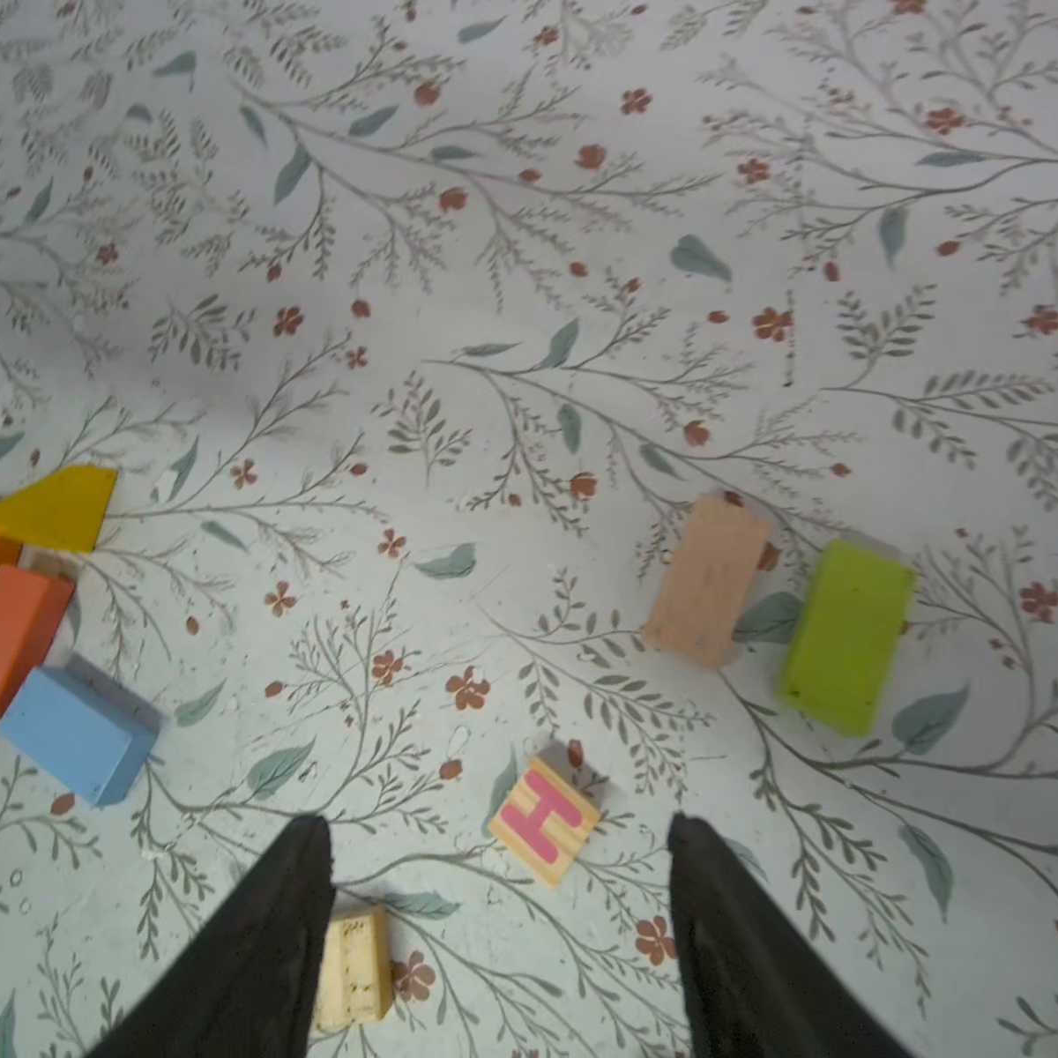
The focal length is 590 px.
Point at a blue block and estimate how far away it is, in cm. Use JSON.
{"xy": [73, 733], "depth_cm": 24.5}
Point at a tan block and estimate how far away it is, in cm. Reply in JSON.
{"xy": [543, 824], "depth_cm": 20.9}
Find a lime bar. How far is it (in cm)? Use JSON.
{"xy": [837, 666], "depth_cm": 20.9}
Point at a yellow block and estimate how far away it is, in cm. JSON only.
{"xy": [49, 516], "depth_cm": 26.7}
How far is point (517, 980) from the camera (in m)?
0.210
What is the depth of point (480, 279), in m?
0.296
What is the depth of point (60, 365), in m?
0.321
